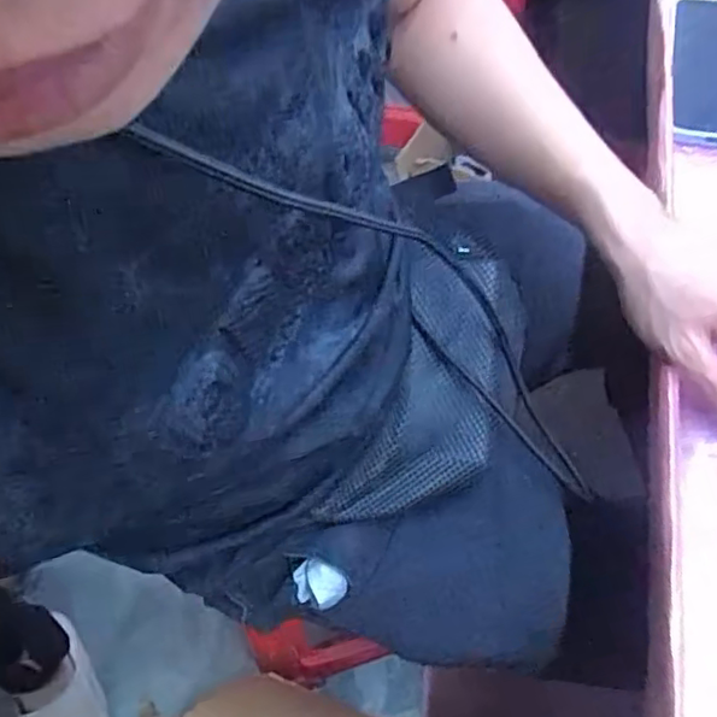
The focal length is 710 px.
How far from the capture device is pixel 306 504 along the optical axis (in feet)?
1.534

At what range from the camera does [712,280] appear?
0.417 meters

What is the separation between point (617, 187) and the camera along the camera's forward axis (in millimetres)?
455

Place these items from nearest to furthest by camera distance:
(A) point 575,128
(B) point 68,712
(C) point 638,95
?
(A) point 575,128, (C) point 638,95, (B) point 68,712

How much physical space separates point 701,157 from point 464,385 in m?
0.276

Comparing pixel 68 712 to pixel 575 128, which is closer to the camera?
pixel 575 128

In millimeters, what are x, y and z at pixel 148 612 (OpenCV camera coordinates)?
(-318, 387, 1044)

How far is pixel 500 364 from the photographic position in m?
0.514

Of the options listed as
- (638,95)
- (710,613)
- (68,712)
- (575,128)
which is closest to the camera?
(710,613)

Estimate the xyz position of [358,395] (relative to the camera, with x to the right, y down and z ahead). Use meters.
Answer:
(0.000, 0.024, 0.425)

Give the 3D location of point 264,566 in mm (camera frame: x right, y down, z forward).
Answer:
(-68, 152, 501)

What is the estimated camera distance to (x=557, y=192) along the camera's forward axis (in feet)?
1.598

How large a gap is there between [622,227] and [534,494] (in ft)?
0.706

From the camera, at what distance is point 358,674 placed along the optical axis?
3.289ft

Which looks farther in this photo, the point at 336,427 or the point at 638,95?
the point at 638,95

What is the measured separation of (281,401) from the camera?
354 millimetres

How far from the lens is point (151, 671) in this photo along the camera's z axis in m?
1.003

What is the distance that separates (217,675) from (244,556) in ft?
2.101

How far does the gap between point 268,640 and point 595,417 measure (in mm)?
484

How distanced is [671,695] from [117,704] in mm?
870

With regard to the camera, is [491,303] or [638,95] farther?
[638,95]

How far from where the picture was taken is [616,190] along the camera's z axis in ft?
1.492

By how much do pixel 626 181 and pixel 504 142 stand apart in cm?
9.7
